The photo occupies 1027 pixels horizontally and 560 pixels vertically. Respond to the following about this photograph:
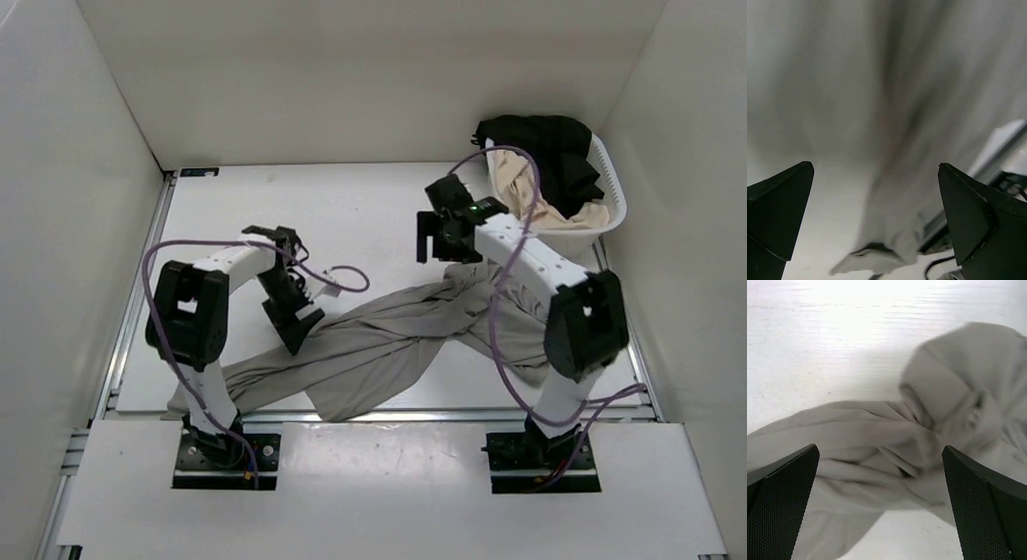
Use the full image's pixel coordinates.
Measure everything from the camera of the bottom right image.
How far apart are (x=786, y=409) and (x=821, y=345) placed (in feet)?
0.277

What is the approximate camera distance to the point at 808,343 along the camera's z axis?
23.4cm

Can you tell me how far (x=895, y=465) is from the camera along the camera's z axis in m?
0.269

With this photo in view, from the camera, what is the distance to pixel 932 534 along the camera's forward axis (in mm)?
317

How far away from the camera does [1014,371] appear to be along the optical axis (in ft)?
0.769

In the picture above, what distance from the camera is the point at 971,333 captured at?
0.736 ft

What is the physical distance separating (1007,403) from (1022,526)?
21.4cm

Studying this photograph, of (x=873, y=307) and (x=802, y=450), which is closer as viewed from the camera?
(x=802, y=450)

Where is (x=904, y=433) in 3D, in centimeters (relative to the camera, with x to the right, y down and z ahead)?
(1.9, 1.5, 25.0)

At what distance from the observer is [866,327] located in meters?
0.227

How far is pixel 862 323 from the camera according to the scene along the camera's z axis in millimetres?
226

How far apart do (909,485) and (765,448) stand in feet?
0.586

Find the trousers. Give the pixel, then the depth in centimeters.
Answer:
[936, 414], 25.0 centimeters

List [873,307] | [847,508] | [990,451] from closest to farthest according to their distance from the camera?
[873,307]
[990,451]
[847,508]

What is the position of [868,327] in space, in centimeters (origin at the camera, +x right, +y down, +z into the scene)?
(-1.9, -9.2, 22.7)

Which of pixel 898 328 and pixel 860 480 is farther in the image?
pixel 860 480

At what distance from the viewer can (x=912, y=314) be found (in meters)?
0.221

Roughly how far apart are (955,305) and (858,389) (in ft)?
0.415
